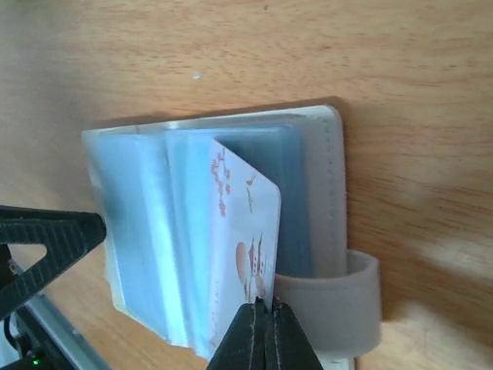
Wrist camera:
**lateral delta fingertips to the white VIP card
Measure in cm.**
0.6cm left.

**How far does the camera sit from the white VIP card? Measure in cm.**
10.4cm.

